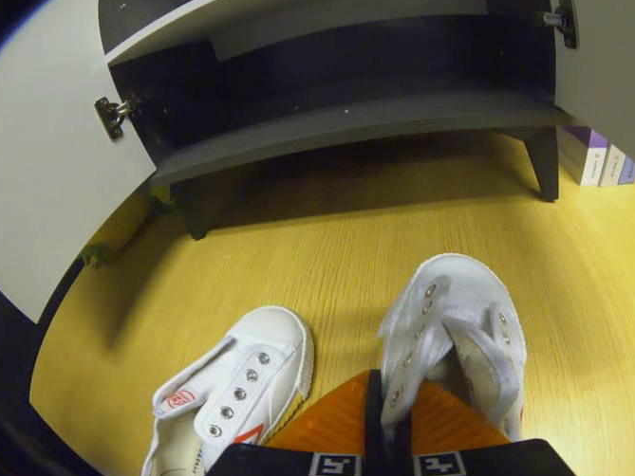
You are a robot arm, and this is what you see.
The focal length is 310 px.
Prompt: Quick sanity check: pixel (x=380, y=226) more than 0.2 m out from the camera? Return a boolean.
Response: True

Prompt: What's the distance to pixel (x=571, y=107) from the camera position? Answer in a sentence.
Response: In this image, the depth of pixel (x=571, y=107) is roughly 16.0 cm.

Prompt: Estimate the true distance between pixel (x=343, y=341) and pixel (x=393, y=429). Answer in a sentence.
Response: From pixel (x=343, y=341) to pixel (x=393, y=429) it is 15.4 cm.

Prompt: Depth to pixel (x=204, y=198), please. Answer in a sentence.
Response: The range from the camera to pixel (x=204, y=198) is 42.4 cm.

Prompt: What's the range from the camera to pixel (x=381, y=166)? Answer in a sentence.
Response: Seen from the camera, pixel (x=381, y=166) lies at a depth of 43.2 cm.

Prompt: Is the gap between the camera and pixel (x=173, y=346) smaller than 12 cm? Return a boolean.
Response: False

